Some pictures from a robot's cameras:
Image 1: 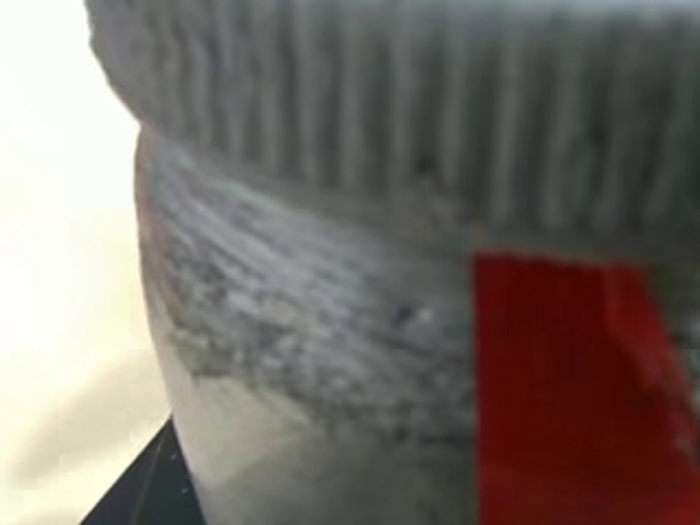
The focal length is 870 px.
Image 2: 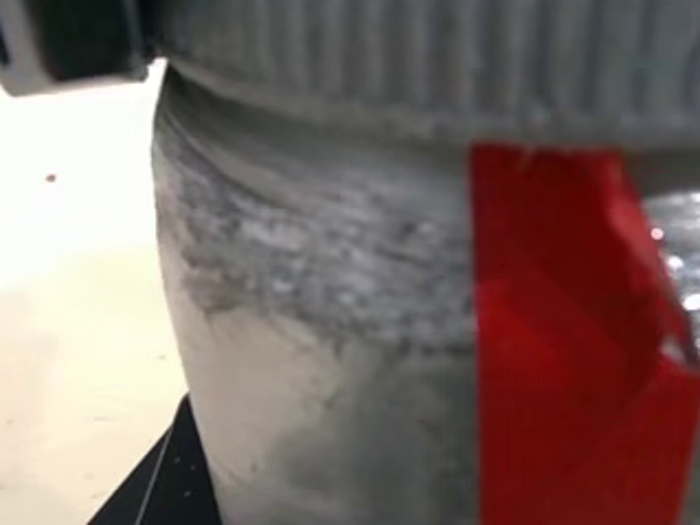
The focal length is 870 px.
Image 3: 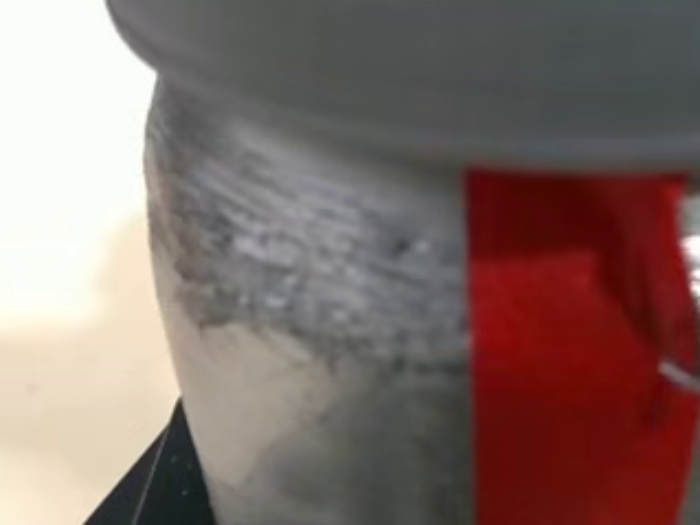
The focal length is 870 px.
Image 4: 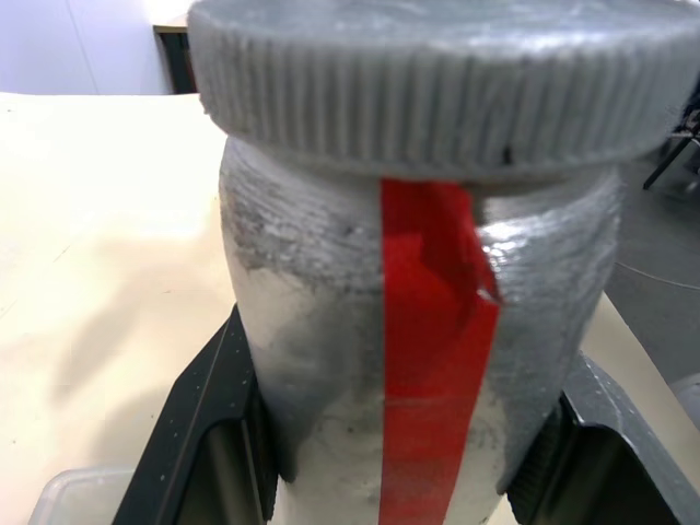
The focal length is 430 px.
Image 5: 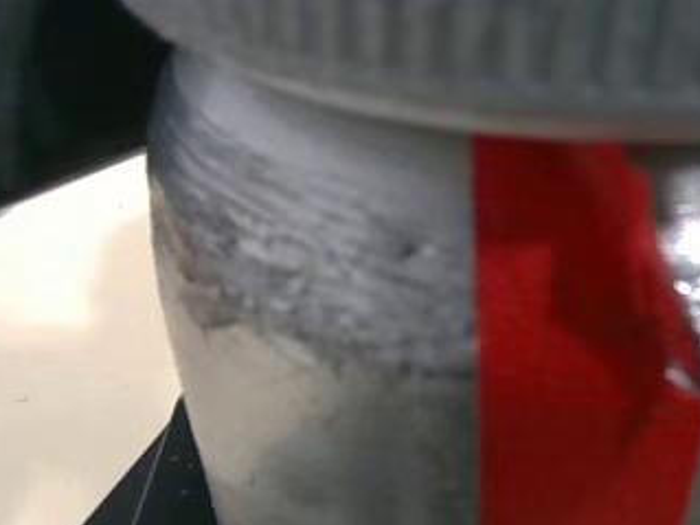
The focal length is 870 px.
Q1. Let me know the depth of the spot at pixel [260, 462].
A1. It's roughly 5 cm from the lens.

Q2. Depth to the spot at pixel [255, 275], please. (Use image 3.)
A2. Roughly 5 cm from the viewpoint.

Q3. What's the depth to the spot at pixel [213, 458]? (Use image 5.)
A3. Approximately 6 cm.

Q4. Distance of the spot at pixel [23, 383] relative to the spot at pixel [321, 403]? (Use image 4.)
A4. About 25 cm apart.

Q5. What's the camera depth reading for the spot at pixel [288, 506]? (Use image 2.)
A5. Maybe 5 cm.

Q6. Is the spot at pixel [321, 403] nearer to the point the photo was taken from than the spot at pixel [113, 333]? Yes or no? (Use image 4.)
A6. Yes

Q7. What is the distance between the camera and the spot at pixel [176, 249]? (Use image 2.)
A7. 6 cm.

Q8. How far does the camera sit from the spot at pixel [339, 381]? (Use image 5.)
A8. 5 cm or so.

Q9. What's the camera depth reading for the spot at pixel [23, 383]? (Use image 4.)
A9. The spot at pixel [23, 383] sits about 23 cm away.

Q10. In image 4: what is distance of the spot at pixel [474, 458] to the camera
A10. About 6 cm from the camera.

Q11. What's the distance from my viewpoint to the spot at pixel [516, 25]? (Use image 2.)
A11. The camera is 5 cm from the spot at pixel [516, 25].

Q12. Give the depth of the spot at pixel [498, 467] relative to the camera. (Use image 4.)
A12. Around 6 cm.

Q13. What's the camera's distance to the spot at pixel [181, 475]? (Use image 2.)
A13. Estimated at 7 cm.

